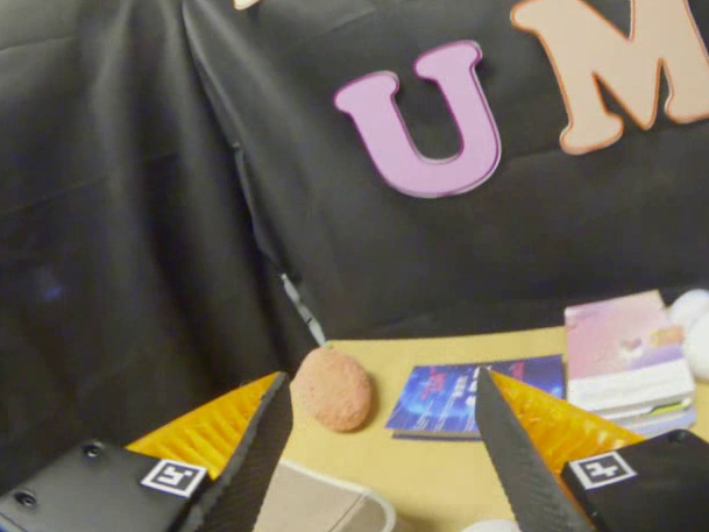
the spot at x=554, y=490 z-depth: 6.7 centimetres.
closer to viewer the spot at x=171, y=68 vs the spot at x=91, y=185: The spot at x=91, y=185.
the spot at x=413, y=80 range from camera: 62.0 centimetres.
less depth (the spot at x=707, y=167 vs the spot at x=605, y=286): The spot at x=707, y=167.
